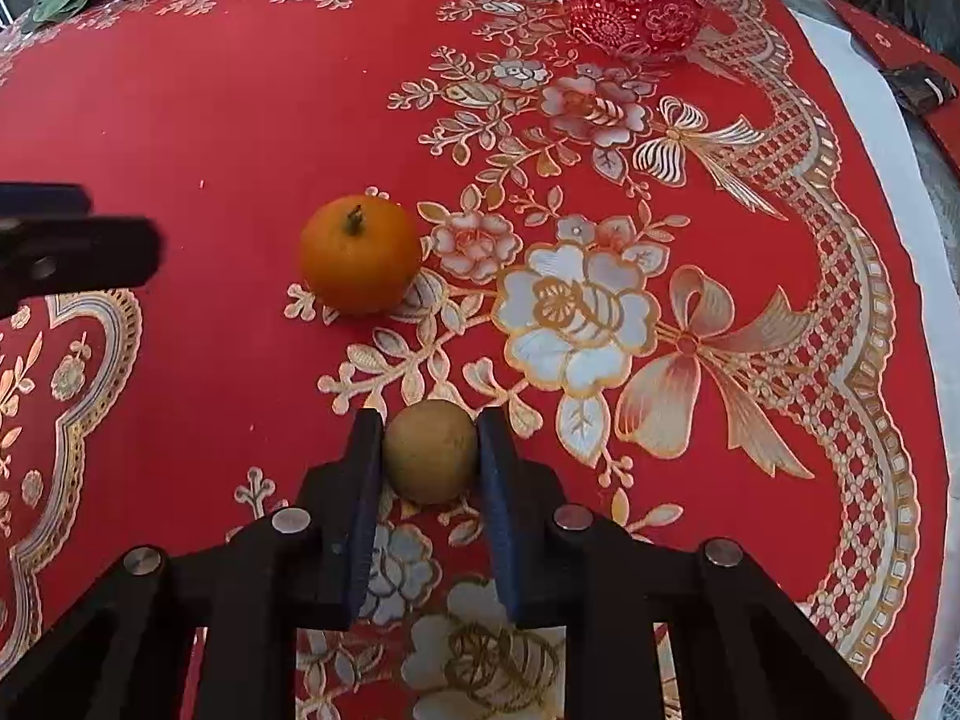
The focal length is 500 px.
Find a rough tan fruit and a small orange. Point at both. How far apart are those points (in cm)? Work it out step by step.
Rough tan fruit: at (431, 441), depth ≈ 10.6 cm
Small orange: at (359, 246), depth ≈ 12.8 cm
Difference across the image ≈ 4.9 cm
Depth difference = 12.8 - 10.6 = 2.2 cm
Straight-line distance = √(difference across the image² + depth difference²) = √(4.9² + 2.2²) = 5.4 cm
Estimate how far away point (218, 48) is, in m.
0.243
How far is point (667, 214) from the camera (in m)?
0.163
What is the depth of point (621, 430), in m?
0.126
